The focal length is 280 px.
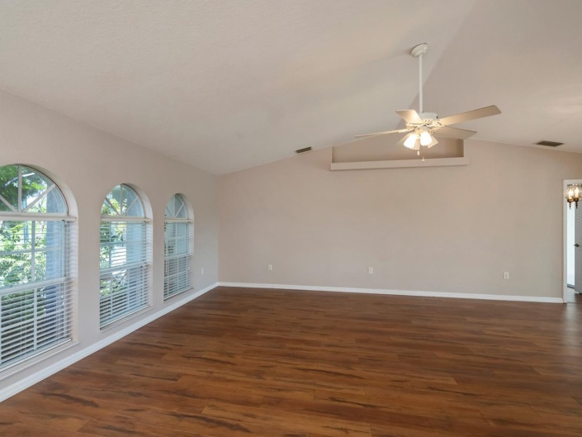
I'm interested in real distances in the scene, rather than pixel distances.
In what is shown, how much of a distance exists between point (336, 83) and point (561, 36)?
1860 mm

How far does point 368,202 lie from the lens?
18.4ft

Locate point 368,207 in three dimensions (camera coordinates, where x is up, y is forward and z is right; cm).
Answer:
(22, 561, 152)

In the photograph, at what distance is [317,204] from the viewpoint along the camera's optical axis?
18.9 ft

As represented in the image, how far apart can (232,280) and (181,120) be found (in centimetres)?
387

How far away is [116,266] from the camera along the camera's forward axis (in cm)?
328

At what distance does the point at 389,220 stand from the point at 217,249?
3.67m

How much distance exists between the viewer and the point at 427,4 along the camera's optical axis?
208 cm

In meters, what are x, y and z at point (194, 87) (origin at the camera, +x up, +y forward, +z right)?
(1.22, 2.49, -0.90)

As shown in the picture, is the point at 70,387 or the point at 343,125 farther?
the point at 343,125

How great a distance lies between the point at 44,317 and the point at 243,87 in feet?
9.47

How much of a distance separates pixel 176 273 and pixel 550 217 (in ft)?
21.7

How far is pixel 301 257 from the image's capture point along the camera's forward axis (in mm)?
5808

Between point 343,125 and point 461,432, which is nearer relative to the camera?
point 461,432

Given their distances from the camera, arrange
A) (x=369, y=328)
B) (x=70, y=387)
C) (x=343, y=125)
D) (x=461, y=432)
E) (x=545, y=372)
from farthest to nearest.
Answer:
1. (x=343, y=125)
2. (x=369, y=328)
3. (x=545, y=372)
4. (x=70, y=387)
5. (x=461, y=432)

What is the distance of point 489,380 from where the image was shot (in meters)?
2.57

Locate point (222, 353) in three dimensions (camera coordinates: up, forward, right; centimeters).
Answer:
(-145, 293, -75)

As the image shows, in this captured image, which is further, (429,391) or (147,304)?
(147,304)

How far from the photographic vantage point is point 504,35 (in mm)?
2470

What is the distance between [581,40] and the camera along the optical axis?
97.6 inches

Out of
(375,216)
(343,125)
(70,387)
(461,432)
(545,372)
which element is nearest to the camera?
(461,432)

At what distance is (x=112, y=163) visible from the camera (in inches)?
122

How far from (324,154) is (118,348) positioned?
15.5 feet
